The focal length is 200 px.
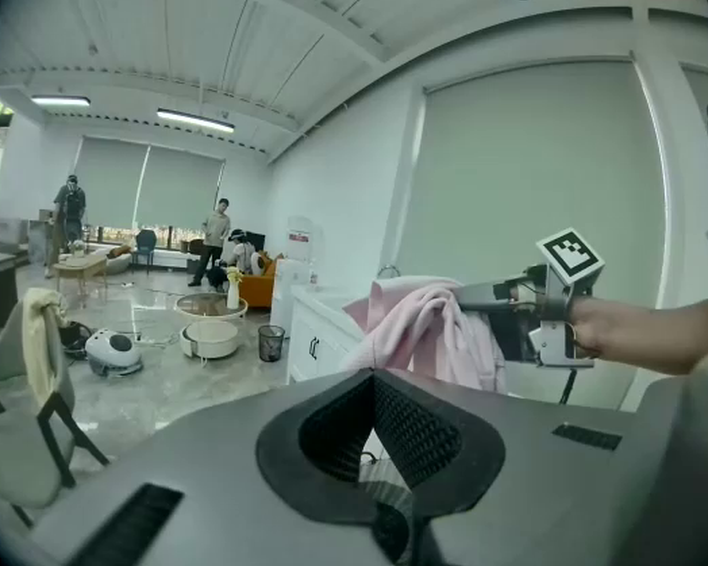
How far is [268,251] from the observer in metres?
3.825

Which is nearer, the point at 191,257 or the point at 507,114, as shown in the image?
the point at 507,114

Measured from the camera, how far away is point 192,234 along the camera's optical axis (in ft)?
12.897

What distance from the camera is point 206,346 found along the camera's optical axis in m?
1.478

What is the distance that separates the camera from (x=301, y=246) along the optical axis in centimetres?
219.3

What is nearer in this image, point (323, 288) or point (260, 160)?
point (323, 288)

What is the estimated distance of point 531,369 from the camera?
79.9 cm

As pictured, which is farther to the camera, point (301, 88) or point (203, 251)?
point (203, 251)

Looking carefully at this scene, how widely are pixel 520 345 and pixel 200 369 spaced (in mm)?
1987

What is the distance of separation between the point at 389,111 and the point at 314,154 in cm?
145.0

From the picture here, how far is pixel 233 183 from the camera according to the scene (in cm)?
403.9

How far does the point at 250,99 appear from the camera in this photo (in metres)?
2.140

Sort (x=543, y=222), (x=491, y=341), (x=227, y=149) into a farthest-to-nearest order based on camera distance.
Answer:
(x=227, y=149), (x=543, y=222), (x=491, y=341)

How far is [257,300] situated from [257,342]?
0.761 m

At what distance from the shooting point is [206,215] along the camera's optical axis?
3999 mm

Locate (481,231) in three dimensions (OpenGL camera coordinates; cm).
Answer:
(74.9, 29.9, -104.6)

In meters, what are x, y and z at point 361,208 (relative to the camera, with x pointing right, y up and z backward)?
(0.058, 0.630, -1.660)

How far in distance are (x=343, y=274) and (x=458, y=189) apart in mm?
1140

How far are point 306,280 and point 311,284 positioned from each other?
3.194 ft

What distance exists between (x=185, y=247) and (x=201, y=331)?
3674 mm

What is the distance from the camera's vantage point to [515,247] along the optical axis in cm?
89.6

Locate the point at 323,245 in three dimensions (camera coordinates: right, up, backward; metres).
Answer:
(-0.322, 0.396, -2.114)

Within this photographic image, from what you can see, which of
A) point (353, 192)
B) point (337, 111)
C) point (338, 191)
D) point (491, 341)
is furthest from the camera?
point (337, 111)
